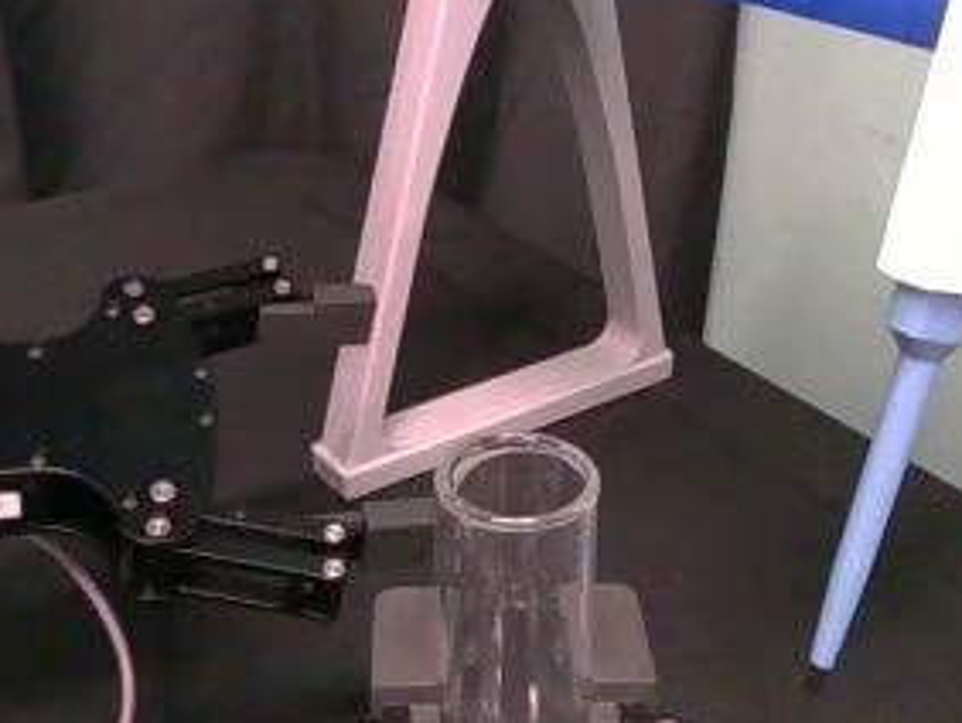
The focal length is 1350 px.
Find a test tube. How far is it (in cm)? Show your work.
Location: (520, 492)
Edges: (448, 668), (578, 668)
Apparent size = 578 - 448 = 130 px
Physical size ≈ 1.4 cm
Depth = focal length * physical size / apparent size = 1350 * 1.4 / 130 = 14.5 cm
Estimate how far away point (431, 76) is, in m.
0.467
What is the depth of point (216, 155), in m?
0.852
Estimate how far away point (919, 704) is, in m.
0.408
